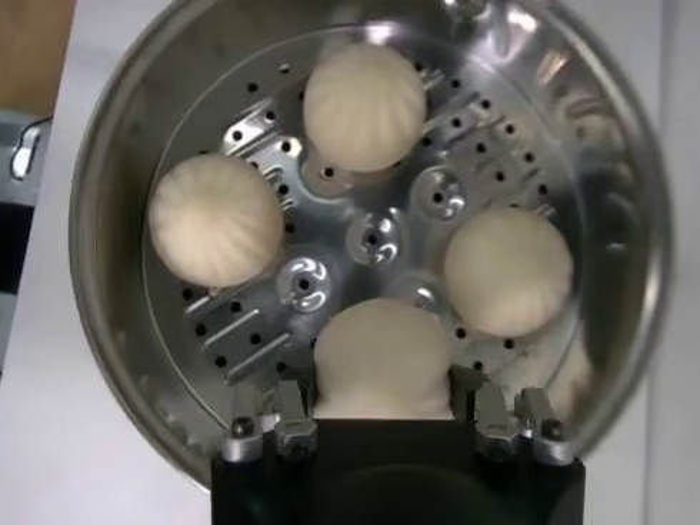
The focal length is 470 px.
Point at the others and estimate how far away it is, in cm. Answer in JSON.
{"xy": [215, 221], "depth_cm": 24.6}
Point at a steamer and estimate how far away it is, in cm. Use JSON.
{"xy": [113, 243], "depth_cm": 24.7}
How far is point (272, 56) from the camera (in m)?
0.305
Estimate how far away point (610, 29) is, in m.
0.495
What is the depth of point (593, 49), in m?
0.248
